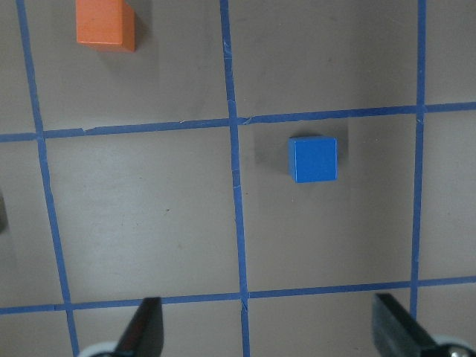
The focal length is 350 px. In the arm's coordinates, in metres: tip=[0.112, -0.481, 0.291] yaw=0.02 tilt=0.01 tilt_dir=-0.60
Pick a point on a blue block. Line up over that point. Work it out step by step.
Blue block: at (313, 154)
Going straight down, the gripper lands at: (247, 196)
Gap right in the image ≈ 0.076 m
Gap up in the image ≈ 0.055 m
Image right, in the arm's axes = (cos(yaw), sin(yaw)) = (cos(0.02), sin(0.02)) = (1.000, 0.020)
Image up, in the arm's axes = (-sin(yaw), cos(yaw)) = (-0.020, 1.000)
Move = gap right · image right + gap up · image up = 0.076 · (1.000, 0.020) + 0.055 · (-0.020, 1.000) = (0.075, 0.057) m
New position = tip + move = (0.112, -0.481) + (0.075, 0.057) = (0.187, -0.424) m
Distance to move = √(0.075² + 0.057²) = 0.094 m
Lined up to begin with (within 0.02 m)? 0.094 ≥ 0.02, so no
